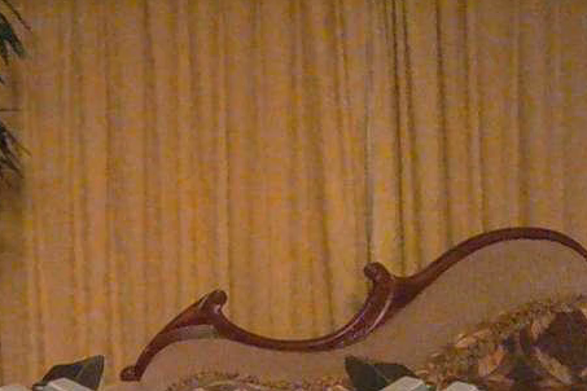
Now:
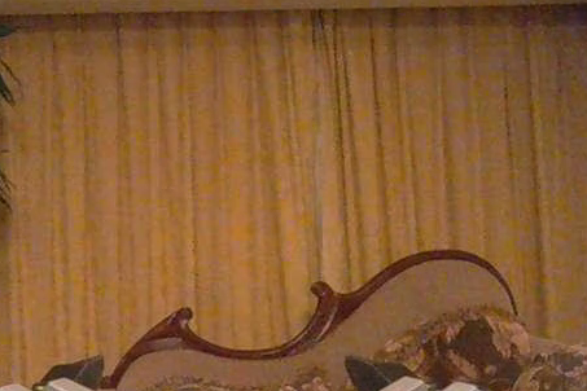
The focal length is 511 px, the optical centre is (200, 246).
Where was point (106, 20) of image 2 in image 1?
out of view
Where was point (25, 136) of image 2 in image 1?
[41, 97]
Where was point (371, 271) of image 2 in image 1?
[432, 251]
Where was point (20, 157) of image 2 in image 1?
[34, 119]
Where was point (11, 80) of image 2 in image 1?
[22, 31]
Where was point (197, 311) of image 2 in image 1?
[232, 294]
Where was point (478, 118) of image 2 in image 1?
[561, 74]
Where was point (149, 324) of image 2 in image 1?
[178, 308]
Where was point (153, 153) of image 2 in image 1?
[183, 115]
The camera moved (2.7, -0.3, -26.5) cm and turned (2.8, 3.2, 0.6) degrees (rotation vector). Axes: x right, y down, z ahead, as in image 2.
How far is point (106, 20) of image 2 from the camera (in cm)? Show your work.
In image 1: out of view, so can't triangulate
Depth ≈ 257.2 cm
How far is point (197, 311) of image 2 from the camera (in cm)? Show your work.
In image 1: (232, 294)
Lens distortion: small
Corrected for the turn = (232, 294) rotated by (-2.8, -3.2, -0.6) degrees = (204, 319)
Disparity in y = 319 - 311 = 8 px, too small to triangulate
Depth ≈ 254.1 cm
